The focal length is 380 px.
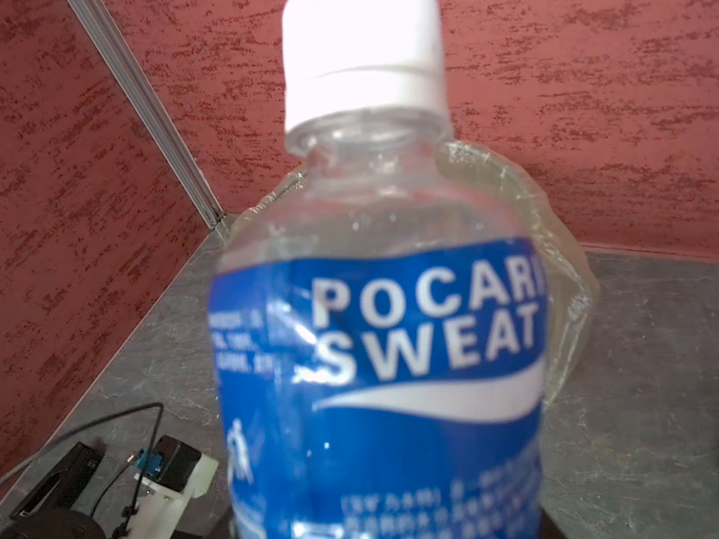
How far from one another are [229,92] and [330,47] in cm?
70.3

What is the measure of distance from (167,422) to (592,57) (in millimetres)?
732

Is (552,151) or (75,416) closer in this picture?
(552,151)

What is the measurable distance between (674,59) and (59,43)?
0.859 meters

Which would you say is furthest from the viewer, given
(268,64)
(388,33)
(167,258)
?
(167,258)

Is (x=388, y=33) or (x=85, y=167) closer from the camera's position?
(x=388, y=33)

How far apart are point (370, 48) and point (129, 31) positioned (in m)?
0.801

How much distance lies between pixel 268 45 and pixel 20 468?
71.2cm

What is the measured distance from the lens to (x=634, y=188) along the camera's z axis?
540 mm

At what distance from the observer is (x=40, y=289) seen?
63.7 centimetres

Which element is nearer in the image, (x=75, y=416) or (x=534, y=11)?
(x=534, y=11)

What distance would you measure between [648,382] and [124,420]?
74.2 cm

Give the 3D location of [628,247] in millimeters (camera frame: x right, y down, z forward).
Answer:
(443, -33, 610)

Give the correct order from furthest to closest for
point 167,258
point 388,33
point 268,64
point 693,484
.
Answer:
point 167,258, point 268,64, point 693,484, point 388,33

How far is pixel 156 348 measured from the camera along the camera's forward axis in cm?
68.2

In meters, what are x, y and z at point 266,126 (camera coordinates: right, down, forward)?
(-0.165, -0.239, 0.710)

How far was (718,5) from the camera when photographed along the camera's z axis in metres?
0.381

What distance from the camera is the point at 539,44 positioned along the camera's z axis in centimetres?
46.0

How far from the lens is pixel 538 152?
0.553 meters

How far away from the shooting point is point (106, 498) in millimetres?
525

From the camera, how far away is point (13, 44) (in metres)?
0.584

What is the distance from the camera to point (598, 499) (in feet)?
1.302

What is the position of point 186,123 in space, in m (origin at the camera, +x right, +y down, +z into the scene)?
(-0.336, -0.266, 0.780)
